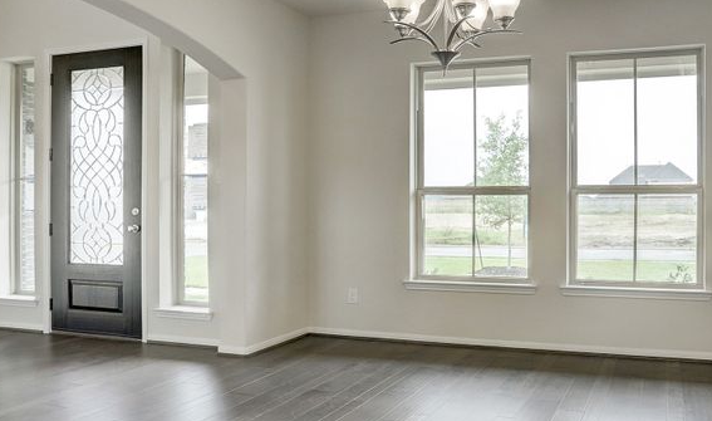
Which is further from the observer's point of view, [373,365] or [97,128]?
[97,128]

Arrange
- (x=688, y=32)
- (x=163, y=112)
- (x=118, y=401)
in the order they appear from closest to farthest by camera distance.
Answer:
1. (x=118, y=401)
2. (x=688, y=32)
3. (x=163, y=112)

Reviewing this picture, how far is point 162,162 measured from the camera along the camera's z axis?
608 cm

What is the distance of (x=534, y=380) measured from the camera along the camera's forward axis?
4695mm

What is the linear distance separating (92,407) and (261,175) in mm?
2194

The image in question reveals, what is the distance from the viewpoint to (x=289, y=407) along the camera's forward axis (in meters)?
4.17

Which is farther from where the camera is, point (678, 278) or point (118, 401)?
point (678, 278)

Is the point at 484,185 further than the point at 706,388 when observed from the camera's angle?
Yes

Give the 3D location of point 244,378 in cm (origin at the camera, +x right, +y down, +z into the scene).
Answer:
(-73, 111, 485)

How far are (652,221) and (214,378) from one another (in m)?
3.34

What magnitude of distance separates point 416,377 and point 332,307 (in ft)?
5.34

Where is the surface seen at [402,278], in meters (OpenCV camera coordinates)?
(0.40, 0.57, 6.05)

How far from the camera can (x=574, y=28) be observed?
17.9 feet

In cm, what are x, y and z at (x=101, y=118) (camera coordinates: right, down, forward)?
(-220, -80, 639)

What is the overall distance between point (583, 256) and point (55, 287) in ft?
14.8

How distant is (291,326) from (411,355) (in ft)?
3.77

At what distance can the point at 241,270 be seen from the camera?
18.3ft

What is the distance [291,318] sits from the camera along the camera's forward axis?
20.2 ft

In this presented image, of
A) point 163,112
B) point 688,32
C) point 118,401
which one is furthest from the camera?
point 163,112

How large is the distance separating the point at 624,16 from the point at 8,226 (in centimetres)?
574

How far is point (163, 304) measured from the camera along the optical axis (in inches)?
241

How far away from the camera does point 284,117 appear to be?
6.06m

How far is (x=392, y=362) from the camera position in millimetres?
5287
